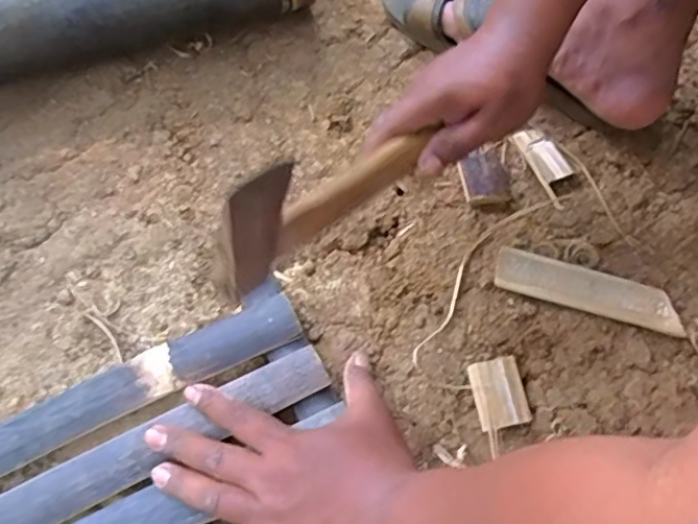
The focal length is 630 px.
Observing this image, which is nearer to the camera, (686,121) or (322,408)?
(322,408)

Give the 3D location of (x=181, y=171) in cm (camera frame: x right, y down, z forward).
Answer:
(-14.7, -7.9, 54.4)

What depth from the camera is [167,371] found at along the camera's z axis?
45.0 centimetres

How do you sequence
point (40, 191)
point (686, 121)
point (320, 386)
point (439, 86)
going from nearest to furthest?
point (439, 86) → point (320, 386) → point (40, 191) → point (686, 121)

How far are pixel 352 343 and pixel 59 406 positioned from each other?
0.697 feet

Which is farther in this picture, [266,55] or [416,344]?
[266,55]

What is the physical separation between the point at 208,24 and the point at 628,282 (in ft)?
1.42

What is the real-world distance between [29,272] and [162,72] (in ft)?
0.74

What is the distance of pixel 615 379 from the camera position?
48.6 centimetres

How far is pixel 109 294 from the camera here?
49.2 cm

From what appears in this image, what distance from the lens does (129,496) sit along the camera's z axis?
420mm

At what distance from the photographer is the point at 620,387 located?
483mm

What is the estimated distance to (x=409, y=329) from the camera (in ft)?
1.62

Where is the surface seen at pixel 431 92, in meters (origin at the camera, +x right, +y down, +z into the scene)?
(0.054, -0.112, 0.412)

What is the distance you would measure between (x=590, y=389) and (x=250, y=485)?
26.0cm

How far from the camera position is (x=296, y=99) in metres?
0.58

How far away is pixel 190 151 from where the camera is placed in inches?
21.78

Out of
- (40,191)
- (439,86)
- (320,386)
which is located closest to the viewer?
(439,86)

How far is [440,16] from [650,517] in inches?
19.70

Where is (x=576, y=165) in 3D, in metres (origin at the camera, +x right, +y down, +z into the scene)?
(0.203, -0.087, 0.566)

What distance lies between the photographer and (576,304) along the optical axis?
1.653 ft

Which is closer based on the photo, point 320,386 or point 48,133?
point 320,386

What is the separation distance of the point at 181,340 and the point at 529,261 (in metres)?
0.28
